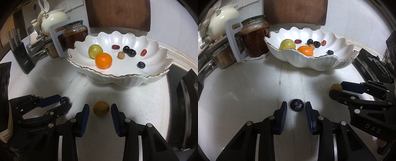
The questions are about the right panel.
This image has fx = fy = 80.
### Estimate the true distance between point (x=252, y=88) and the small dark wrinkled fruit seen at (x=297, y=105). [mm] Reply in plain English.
Between point (x=252, y=88) and the small dark wrinkled fruit seen at (x=297, y=105), the distance is 107 mm.

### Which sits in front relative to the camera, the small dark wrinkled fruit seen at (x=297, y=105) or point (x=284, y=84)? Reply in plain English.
Measured from the camera, the closer of the small dark wrinkled fruit seen at (x=297, y=105) and point (x=284, y=84) is the small dark wrinkled fruit seen at (x=297, y=105).

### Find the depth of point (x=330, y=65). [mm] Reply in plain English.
Seen from the camera, point (x=330, y=65) lies at a depth of 128 mm.

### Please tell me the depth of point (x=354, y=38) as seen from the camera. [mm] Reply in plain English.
Measured from the camera, point (x=354, y=38) is 308 mm away.

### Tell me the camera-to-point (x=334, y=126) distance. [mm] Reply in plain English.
The range from the camera to point (x=334, y=126) is 64 mm.

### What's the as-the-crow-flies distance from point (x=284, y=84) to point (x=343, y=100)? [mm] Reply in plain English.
In the real scene, point (x=284, y=84) and point (x=343, y=100) are separated by 118 mm, point to point.

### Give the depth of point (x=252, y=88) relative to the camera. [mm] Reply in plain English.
From the viewpoint of this photo, point (x=252, y=88) is 151 mm away.

